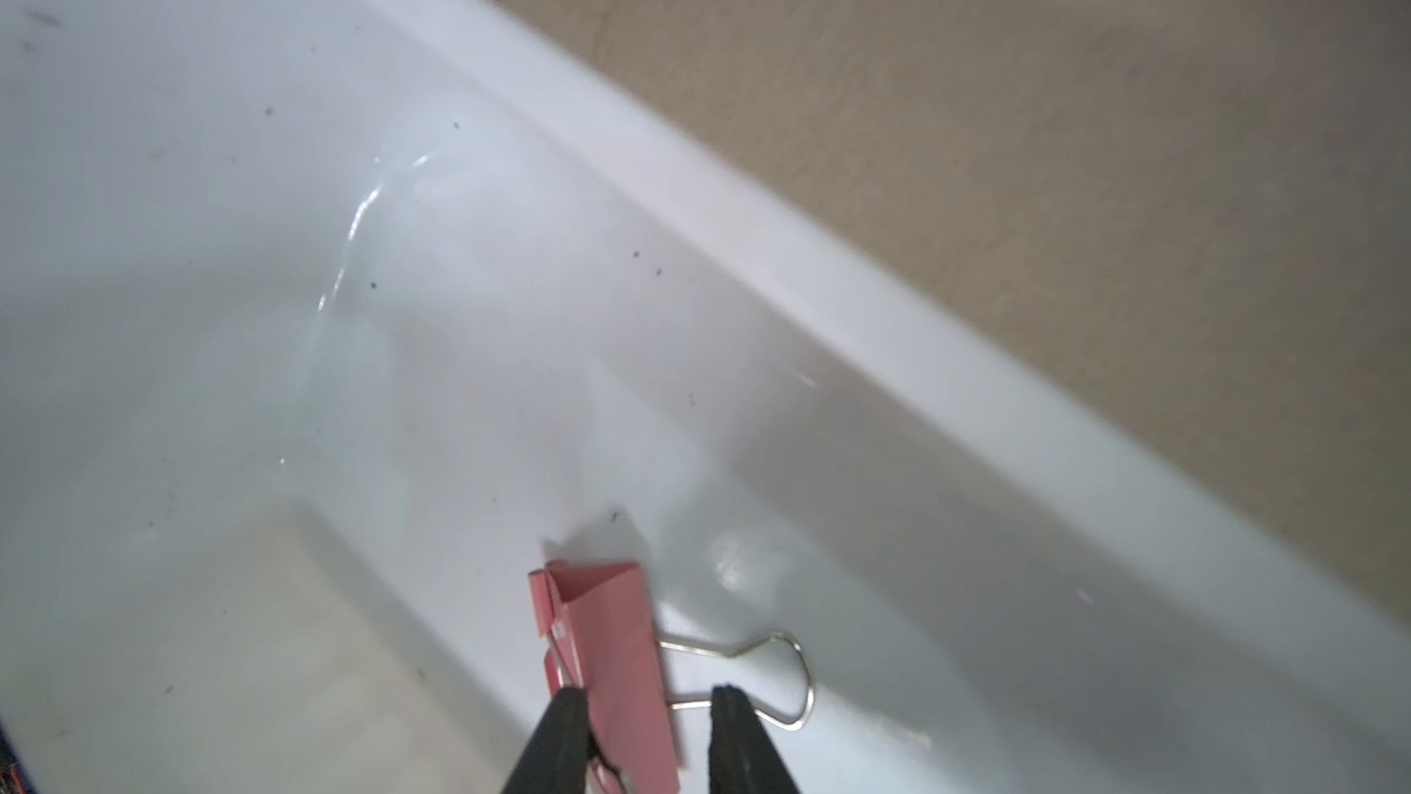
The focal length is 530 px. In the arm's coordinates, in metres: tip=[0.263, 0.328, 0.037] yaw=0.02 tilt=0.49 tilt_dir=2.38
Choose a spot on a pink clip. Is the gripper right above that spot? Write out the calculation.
Pink clip: pixel (589, 600)
Where the gripper would land: (695, 645)
Gap right in the picture: about -0.020 m
Gap up in the picture: about 0.012 m
Picture right, in the arm's axes = (cos(yaw), sin(yaw)) = (cos(0.02), sin(0.02)) = (1.000, 0.020)
Picture up, in the arm's axes = (-sin(yaw), cos(yaw)) = (-0.020, 1.000)
Move = gap right * picture right + gap up * picture up = -0.020 * (1.000, 0.020) + 0.012 * (-0.020, 1.000) = (-0.020, 0.012) m
Goal = tip + move = (0.263, 0.328) + (-0.020, 0.012) = (0.243, 0.340) m
Distance to move = sqrt((-0.020)^2 + 0.012^2) = 0.023 m
Lined up (within 0.02 m)? 0.023 >= 0.02, so no
